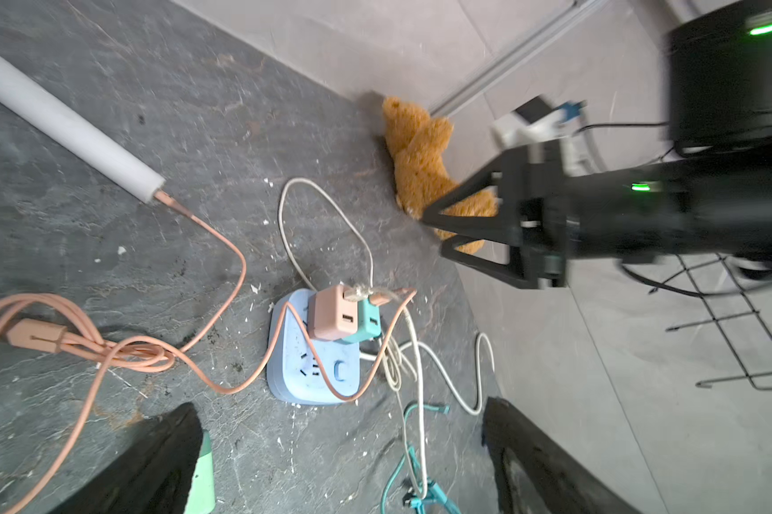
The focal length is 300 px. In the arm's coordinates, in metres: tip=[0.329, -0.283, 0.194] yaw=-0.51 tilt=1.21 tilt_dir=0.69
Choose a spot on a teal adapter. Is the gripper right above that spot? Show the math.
Teal adapter: pixel (367, 312)
Where the gripper would land: (164, 448)
Gap right in the image ≈ 0.119 m
Gap up in the image ≈ 0.102 m
Image right, in the arm's axes = (cos(yaw), sin(yaw)) = (cos(-0.51), sin(-0.51)) = (0.873, -0.488)
Image up, in the arm's axes = (-sin(yaw), cos(yaw)) = (0.488, 0.873)
Move = gap right × image right + gap up × image up = 0.119 × (0.873, -0.488) + 0.102 × (0.488, 0.873) = (0.154, 0.031) m
Goal = tip + move = (0.329, -0.283) + (0.154, 0.031) = (0.483, -0.252) m
Length of the move = √(0.154² + 0.031²) = 0.157 m
Lined up (within 0.02 m)? 0.157 ≥ 0.02, so no
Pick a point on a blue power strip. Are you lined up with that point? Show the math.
Blue power strip: pixel (296, 382)
Where the gripper would land: (164, 448)
Gap right in the image ≈ 0.082 m
Gap up in the image ≈ 0.047 m
Image right, in the arm's axes = (cos(yaw), sin(yaw)) = (cos(-0.51), sin(-0.51)) = (0.873, -0.488)
Image up, in the arm's axes = (-sin(yaw), cos(yaw)) = (0.488, 0.873)
Move = gap right × image right + gap up × image up = 0.082 × (0.873, -0.488) + 0.047 × (0.488, 0.873) = (0.095, 0.001) m
Goal = tip + move = (0.329, -0.283) + (0.095, 0.001) = (0.424, -0.282) m
Length of the move = √(0.095² + 0.001²) = 0.095 m
Lined up (within 0.02 m)? 0.095 ≥ 0.02, so no
